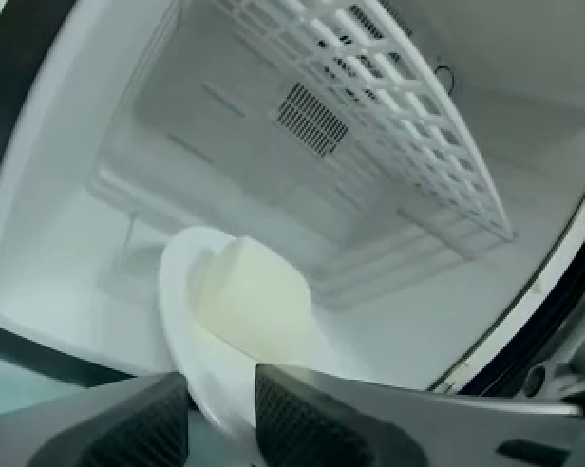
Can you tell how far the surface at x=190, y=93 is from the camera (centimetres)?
24.6 centimetres
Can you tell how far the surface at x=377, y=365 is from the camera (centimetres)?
32.6 centimetres
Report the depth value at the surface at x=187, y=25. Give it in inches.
8.3 inches
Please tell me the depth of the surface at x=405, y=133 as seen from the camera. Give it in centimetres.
24.4 centimetres
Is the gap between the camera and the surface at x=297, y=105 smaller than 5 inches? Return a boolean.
false
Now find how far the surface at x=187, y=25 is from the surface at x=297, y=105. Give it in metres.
0.138 metres
